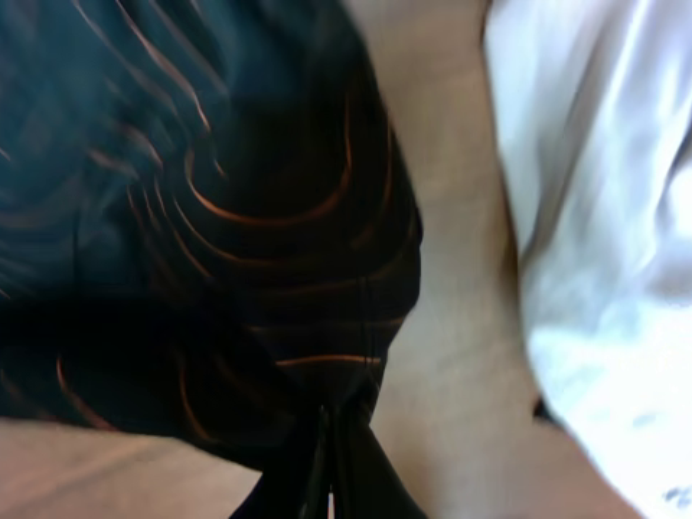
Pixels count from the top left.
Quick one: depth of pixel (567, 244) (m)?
Looks like 0.183 m.

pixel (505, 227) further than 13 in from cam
no

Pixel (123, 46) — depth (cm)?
Roughly 18.2 cm from the viewpoint.

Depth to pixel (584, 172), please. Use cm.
The depth is 17.6 cm.

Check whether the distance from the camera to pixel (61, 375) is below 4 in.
no

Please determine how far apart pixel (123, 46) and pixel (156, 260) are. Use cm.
It's about 9.6 cm.

